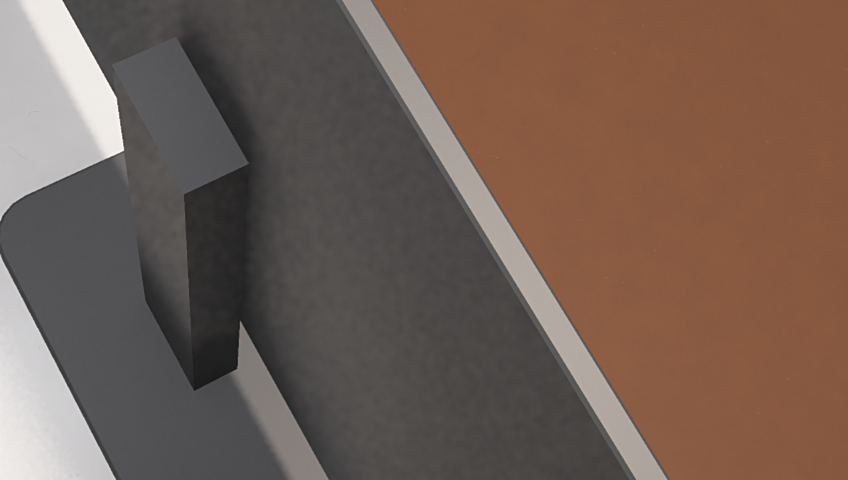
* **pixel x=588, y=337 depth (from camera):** 178 cm.
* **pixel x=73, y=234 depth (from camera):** 77 cm.
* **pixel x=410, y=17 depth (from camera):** 190 cm.
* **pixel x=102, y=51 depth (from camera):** 69 cm.
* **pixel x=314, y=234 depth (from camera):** 48 cm.
